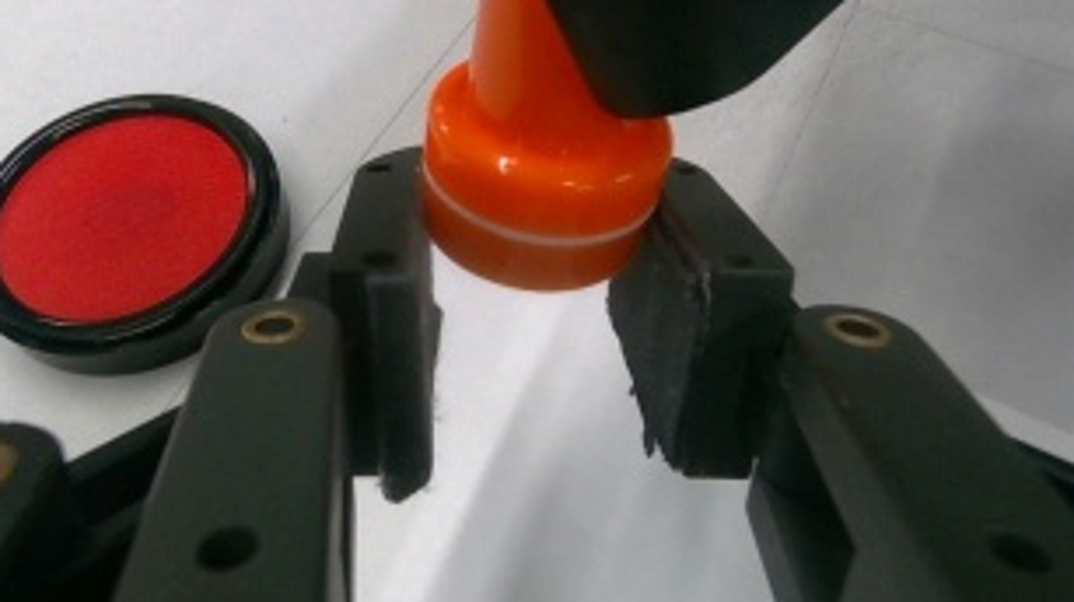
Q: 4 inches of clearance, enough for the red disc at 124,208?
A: yes
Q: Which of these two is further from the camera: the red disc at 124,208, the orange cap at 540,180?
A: the red disc
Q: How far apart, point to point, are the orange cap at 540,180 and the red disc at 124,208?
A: around 4.9 inches
